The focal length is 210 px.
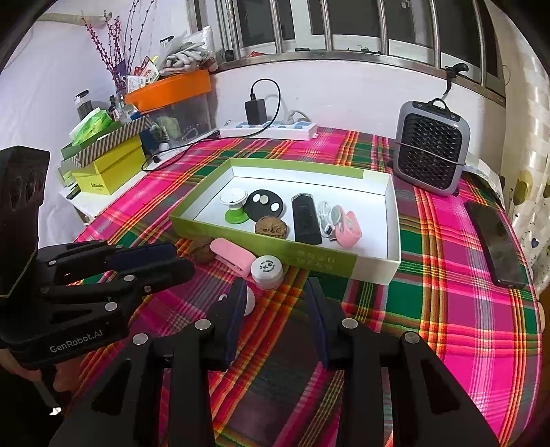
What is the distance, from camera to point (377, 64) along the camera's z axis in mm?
337

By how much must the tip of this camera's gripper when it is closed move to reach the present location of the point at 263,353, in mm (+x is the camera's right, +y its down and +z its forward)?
(-9, 57, 12)

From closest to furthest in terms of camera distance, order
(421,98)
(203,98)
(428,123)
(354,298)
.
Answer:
1. (354,298)
2. (428,123)
3. (421,98)
4. (203,98)

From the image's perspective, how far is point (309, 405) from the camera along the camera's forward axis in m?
0.108

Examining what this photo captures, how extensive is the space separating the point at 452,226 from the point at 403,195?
0.089 meters

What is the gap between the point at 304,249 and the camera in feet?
0.570

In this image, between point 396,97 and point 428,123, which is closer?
point 428,123

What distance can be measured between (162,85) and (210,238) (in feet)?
1.577

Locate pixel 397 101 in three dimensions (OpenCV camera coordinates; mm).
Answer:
(301, -315, 377)

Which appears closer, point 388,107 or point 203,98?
point 388,107

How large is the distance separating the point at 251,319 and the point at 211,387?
0.220 feet

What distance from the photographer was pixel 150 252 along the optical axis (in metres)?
0.144

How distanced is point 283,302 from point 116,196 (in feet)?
1.437

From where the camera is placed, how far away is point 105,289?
0.084m

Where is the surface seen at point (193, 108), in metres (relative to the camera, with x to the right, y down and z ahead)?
(-0.242, -0.368, 0.527)

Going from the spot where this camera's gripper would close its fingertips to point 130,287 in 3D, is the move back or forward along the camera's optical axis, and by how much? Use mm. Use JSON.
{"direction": "back", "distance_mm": 34}

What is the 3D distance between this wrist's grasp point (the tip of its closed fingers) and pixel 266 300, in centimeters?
5.3

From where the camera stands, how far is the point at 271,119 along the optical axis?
0.568m

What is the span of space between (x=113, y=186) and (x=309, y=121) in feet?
1.755

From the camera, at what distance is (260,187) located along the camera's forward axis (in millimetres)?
304

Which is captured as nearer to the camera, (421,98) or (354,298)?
(354,298)

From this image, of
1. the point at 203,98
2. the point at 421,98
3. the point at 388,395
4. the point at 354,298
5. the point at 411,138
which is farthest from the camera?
the point at 203,98

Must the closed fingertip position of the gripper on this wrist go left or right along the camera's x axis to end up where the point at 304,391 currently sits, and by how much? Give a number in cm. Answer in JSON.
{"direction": "right", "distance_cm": 2.1}

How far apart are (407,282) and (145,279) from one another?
0.214m

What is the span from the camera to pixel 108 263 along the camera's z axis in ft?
0.394

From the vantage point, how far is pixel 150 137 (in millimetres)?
543

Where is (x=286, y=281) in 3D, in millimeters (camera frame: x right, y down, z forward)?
(12, 46, 188)
